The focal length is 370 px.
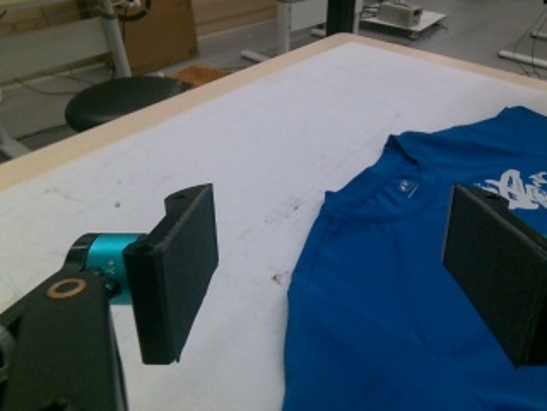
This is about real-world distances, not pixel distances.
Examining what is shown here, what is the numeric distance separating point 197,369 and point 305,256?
0.103 metres

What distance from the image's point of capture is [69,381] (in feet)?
0.164

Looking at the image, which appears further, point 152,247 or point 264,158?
point 264,158

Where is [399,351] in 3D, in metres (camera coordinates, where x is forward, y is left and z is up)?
(0.209, -0.072, -0.084)

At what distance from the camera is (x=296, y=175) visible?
13.80 inches

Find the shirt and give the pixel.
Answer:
[450, 283]

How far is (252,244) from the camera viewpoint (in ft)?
0.931

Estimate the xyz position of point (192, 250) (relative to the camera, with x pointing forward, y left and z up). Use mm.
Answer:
(89, 19, -11)

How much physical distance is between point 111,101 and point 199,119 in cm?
68.3

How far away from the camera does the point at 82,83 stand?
7.042ft

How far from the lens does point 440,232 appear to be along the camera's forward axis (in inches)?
11.25

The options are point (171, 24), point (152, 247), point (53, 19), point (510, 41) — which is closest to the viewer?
point (152, 247)

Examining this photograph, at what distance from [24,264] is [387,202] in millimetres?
281

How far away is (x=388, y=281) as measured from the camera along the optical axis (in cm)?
25.0

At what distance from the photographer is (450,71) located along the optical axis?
550mm

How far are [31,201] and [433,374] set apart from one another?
1.098ft

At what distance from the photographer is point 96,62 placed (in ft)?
7.450

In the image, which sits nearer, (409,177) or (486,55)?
(409,177)
